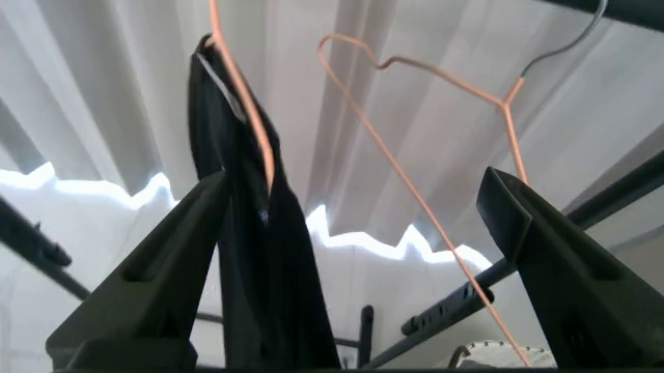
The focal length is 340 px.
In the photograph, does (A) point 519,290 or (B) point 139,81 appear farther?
(A) point 519,290

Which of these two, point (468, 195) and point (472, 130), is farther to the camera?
point (468, 195)

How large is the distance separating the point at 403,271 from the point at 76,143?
3.880 ft

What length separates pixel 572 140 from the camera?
2.703 feet

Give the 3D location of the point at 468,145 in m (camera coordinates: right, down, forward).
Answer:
(0.350, -0.104, 0.850)

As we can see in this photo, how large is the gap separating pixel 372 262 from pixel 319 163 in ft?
1.49

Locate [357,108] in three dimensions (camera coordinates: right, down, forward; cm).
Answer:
(6.5, -18.9, 80.9)

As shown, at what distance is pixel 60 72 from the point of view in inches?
32.80

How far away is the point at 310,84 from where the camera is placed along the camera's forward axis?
79.0 cm

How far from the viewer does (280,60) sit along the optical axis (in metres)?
0.75

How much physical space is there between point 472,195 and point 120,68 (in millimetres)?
1023

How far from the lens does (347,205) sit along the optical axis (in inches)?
44.33

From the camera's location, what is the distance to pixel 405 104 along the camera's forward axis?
784 mm

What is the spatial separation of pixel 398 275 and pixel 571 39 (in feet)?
2.85

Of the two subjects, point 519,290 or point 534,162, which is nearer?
point 534,162

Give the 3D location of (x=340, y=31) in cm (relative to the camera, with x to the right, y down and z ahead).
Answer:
(2.1, -31.4, 67.8)

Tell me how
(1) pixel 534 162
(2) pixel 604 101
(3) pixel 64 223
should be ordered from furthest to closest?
(3) pixel 64 223, (1) pixel 534 162, (2) pixel 604 101

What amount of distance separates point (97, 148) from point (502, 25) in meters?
1.17

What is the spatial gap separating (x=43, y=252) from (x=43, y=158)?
0.78 m

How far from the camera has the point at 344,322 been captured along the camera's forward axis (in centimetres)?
111.2

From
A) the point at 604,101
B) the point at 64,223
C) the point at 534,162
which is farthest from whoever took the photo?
the point at 64,223

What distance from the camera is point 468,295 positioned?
0.46 m

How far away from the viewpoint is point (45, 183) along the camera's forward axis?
1.19m
